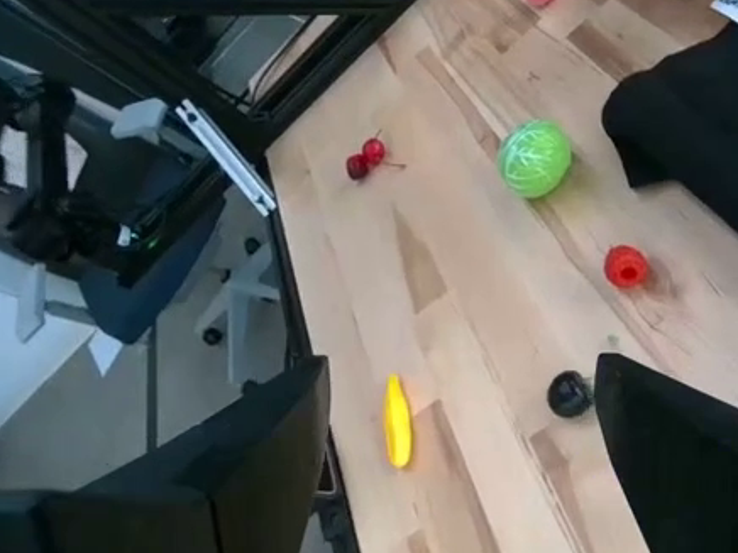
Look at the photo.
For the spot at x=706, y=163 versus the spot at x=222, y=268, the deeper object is the spot at x=222, y=268.
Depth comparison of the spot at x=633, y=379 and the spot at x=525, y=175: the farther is the spot at x=525, y=175.
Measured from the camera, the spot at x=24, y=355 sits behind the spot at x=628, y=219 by 2813 millimeters.
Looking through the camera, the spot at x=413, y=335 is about 403 millimeters away.
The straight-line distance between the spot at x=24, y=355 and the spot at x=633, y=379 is 3626 millimeters.
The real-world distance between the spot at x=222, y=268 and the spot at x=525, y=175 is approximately 1823 millimeters.
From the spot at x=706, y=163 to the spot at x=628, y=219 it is 56 millimeters.
